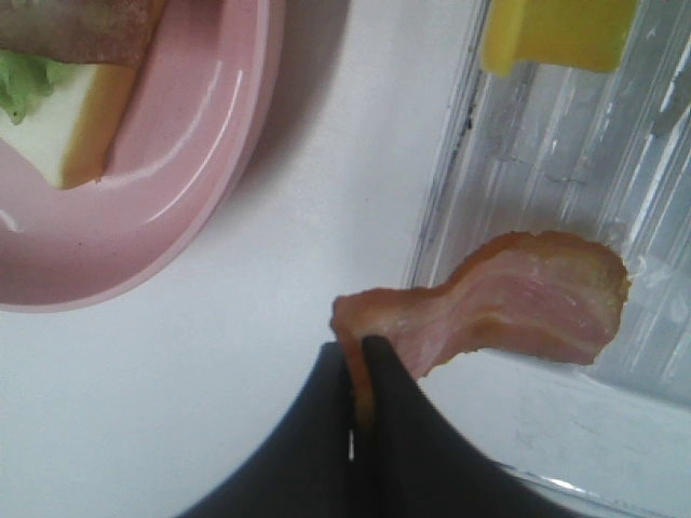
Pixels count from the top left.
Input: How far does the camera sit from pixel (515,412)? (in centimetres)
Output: Roughly 18.5 centimetres from the viewpoint.
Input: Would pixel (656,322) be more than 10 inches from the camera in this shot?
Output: no
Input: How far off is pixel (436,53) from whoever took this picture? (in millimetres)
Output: Approximately 153 millimetres.
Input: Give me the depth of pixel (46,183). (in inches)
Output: 7.5 inches, roughly.
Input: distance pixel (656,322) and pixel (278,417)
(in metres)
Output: Straight line: 0.135 metres.
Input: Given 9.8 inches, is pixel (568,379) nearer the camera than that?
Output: yes
